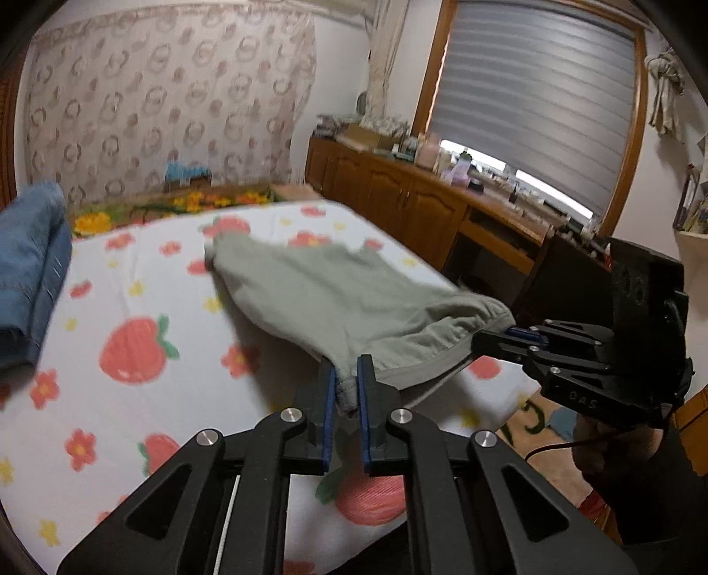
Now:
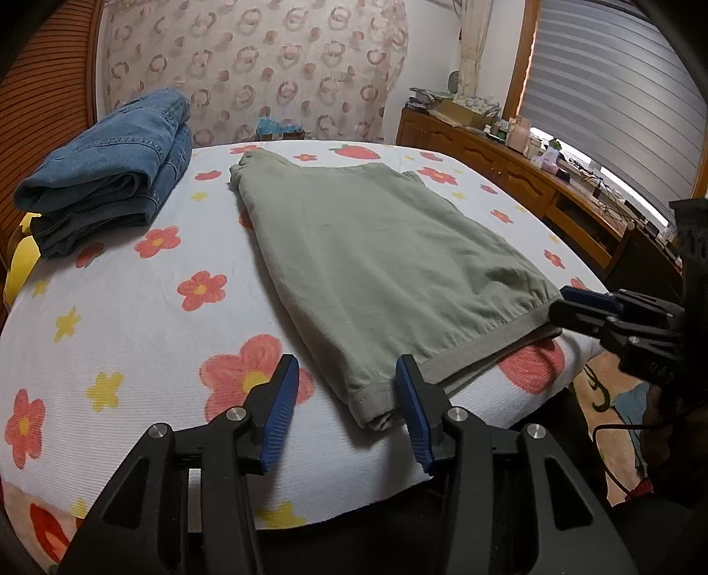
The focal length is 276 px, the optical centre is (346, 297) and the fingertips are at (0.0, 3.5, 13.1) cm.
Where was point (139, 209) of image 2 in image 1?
[21, 357]
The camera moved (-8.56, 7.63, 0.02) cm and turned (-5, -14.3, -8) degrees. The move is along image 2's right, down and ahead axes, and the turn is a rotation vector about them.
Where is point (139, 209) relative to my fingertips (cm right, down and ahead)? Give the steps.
Same point in image 1: (21, 357)
Lens distortion: too large to triangulate
Depth: about 17.5 cm
Right of the camera: about -17.6 cm
Down from the camera: about -7.5 cm
Offset = (right, down, depth) - fingertips = (-17.6, -7.5, 17.5) - (0.0, 3.5, 13.1) = (-17.6, -11.0, 4.4) cm
Would closing now pinch that exact spot? no
